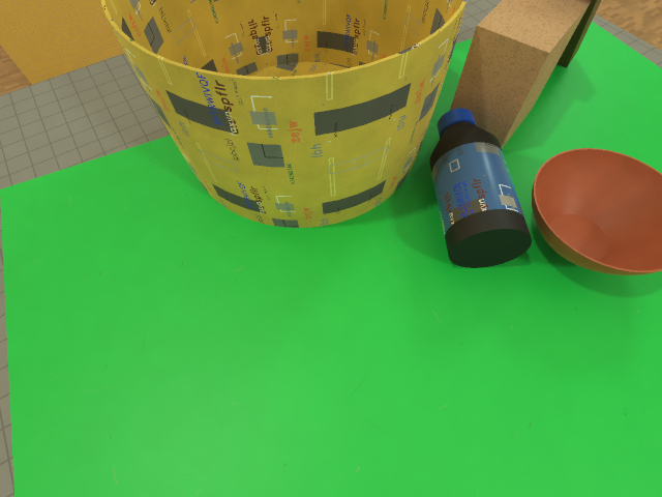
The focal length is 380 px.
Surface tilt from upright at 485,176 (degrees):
86
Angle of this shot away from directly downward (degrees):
30
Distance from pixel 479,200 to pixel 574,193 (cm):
10.7
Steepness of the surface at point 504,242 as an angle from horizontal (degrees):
90
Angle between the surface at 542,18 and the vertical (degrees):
90
